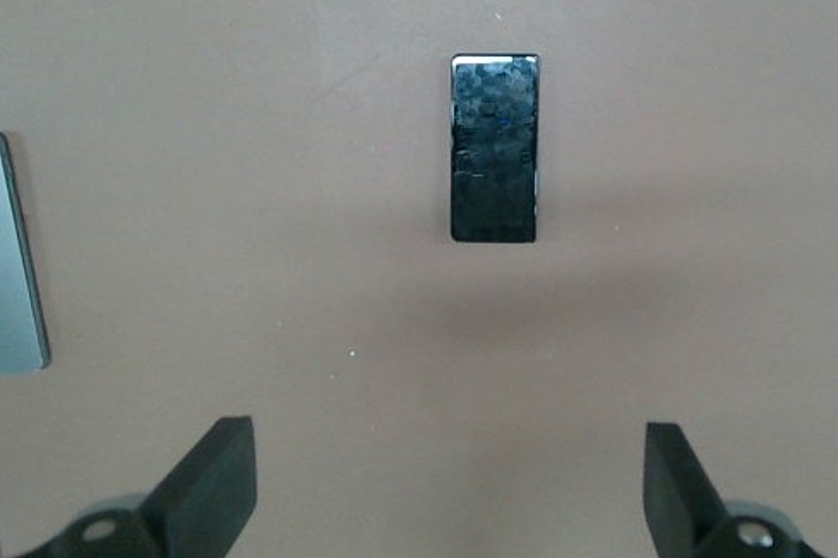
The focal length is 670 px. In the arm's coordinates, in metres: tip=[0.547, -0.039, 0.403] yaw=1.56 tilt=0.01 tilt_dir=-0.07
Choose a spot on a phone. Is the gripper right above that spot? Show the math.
Phone: at (492, 86)
Spot straight below the gripper: (482, 205)
Gap right in the image ≈ 0.010 m
Gap up in the image ≈ 0.099 m
Image right, in the arm's axes = (cos(yaw), sin(yaw)) = (cos(1.56), sin(1.56)) = (0.011, 1.000)
Image up, in the arm's axes = (-sin(yaw), cos(yaw)) = (-1.000, 0.011)
Move = gap right × image right + gap up × image up = 0.010 × (0.011, 1.000) + 0.099 × (-1.000, 0.011) = (-0.099, 0.011) m
Goal = tip + move = (0.547, -0.039) + (-0.099, 0.011) = (0.448, -0.028) m
Length of the move = √((-0.099)² + 0.011²) = 0.100 m
Lined up (within 0.02 m)? 0.100 ≥ 0.02, so no
